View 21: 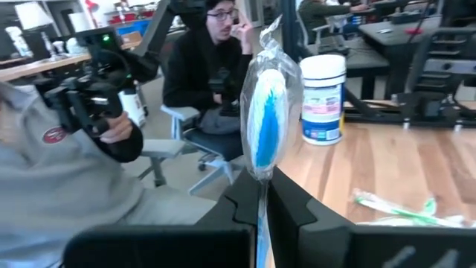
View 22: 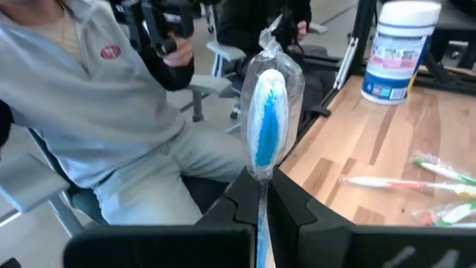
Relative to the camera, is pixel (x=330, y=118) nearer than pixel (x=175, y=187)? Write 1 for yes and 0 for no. 1
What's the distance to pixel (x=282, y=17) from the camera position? ~746 millimetres
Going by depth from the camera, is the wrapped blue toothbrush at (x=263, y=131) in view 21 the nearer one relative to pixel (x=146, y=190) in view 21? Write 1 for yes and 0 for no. 1
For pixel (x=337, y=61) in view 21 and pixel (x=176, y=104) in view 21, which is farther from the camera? pixel (x=176, y=104) in view 21
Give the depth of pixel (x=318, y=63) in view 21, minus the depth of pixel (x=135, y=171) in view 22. -132 millimetres
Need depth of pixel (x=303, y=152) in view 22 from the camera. ~472 millimetres
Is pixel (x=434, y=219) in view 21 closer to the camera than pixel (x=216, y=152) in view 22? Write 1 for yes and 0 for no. 1
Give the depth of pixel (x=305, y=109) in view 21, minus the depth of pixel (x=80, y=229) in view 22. -112 millimetres
